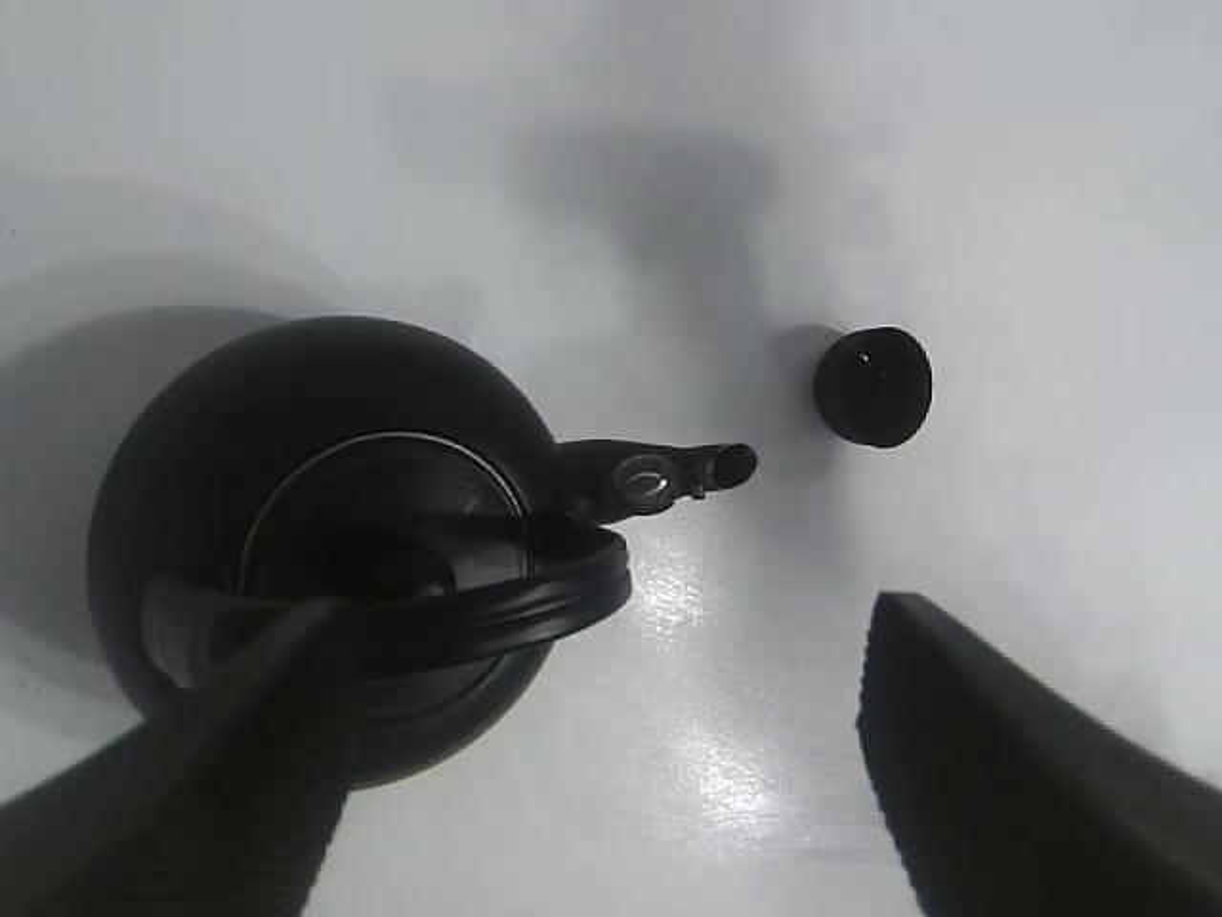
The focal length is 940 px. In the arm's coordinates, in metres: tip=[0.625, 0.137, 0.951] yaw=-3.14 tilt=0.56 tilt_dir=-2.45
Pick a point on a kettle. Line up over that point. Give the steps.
Kettle: pixel (350, 459)
Going straight down, the gripper lands at: (380, 536)
Offset right in the picture: about -0.007 m
Offset up in the picture: about 0.019 m
Picture right, in the arm's axes = (cos(yaw), sin(yaw)) = (cos(-3.14), sin(-3.14)) = (-1.000, -0.002)
Picture up, in the arm's axes = (-sin(yaw), cos(yaw)) = (0.002, -1.000)
Move = offset right * picture right + offset up * picture up = -0.007 * (-1.000, -0.002) + 0.019 * (0.002, -1.000) = (0.007, -0.019) m
New position = tip + move = (0.625, 0.137) + (0.007, -0.019) = (0.632, 0.118) m
Distance to move = sqrt(0.007^2 + (-0.019)^2) = 0.02025 m
Lined up before the move (within 0.02 m)? 0.02025 >= 0.02, so no
